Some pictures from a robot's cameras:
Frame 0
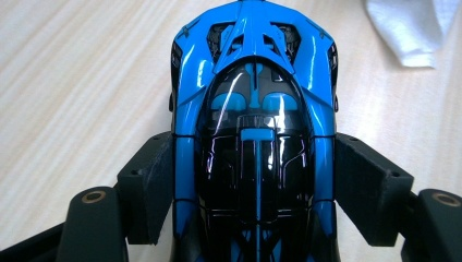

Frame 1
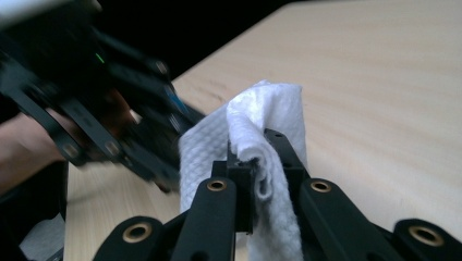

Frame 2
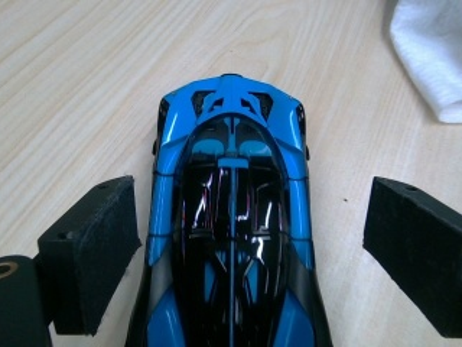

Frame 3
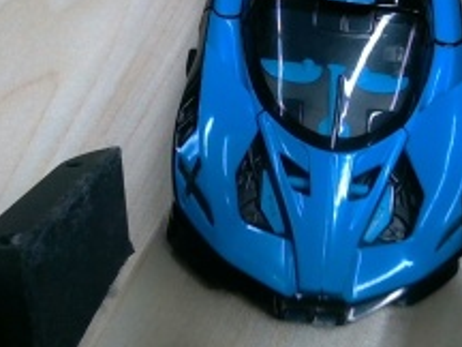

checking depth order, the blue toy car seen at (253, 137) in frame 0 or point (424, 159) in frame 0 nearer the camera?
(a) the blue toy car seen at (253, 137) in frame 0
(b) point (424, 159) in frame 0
a
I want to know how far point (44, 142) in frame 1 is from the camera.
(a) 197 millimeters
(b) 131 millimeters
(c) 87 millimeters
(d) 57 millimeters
a
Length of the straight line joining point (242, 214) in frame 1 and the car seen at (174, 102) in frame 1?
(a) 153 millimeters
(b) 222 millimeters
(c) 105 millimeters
c
